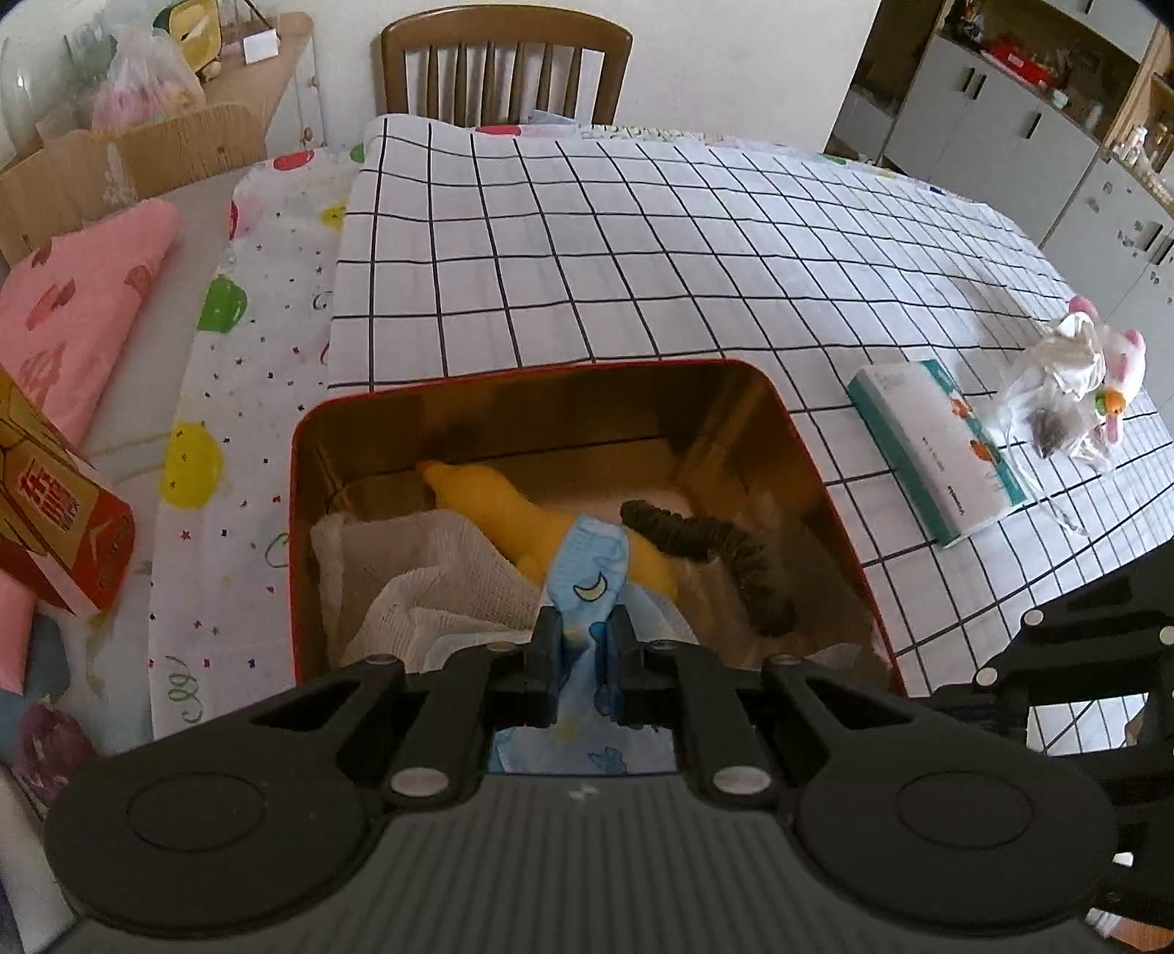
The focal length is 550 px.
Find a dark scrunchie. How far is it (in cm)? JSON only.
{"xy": [720, 543], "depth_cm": 19.3}
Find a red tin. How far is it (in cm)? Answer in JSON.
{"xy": [513, 378], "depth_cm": 19.5}
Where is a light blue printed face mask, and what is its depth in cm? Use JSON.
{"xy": [591, 565], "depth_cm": 15.7}
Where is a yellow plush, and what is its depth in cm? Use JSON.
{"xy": [499, 505], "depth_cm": 20.0}
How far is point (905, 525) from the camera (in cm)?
26.0
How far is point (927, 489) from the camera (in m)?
0.257
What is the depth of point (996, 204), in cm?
162.4
